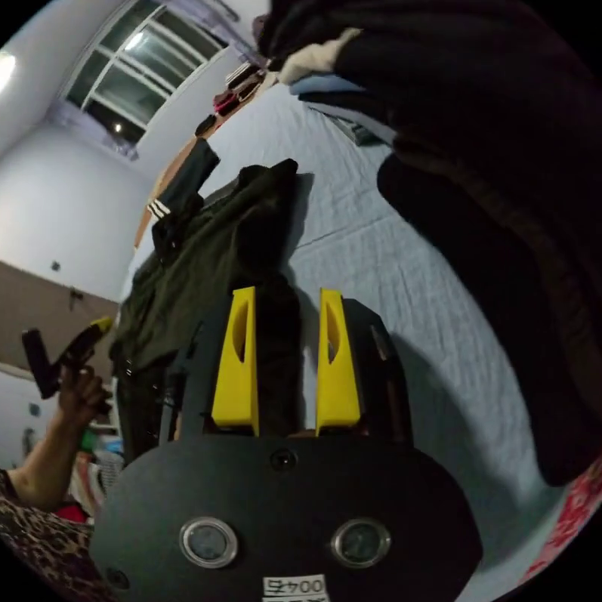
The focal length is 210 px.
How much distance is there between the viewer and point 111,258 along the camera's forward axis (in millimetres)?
1903

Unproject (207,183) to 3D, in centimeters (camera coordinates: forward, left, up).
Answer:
(41.6, 21.6, 27.5)

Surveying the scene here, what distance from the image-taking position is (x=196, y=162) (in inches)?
18.85

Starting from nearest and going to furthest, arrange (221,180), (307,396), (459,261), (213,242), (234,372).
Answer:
1. (234,372)
2. (459,261)
3. (307,396)
4. (213,242)
5. (221,180)

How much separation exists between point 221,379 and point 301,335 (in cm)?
13.0

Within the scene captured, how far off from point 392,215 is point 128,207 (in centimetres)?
345.3

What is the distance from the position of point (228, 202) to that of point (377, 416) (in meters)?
0.346

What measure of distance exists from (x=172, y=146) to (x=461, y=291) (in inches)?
147.79

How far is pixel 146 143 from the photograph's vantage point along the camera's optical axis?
2.108 m

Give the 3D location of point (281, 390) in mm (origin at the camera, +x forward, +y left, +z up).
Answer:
(181, 17, -81)

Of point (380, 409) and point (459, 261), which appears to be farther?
point (459, 261)

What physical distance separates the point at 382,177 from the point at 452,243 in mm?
79

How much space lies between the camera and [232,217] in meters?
0.273

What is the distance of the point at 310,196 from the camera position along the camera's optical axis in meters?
0.234

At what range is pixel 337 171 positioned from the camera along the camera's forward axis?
0.224m

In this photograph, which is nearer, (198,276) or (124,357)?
(198,276)

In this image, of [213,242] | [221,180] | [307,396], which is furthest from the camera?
[221,180]

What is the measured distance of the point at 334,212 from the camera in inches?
8.28

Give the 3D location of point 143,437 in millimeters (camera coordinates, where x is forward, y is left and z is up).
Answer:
(330, 349, -309)

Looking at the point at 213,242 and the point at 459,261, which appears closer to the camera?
the point at 459,261

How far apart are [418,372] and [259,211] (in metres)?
0.216

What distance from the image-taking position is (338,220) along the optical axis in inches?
8.09

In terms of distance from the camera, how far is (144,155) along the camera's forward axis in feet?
7.391
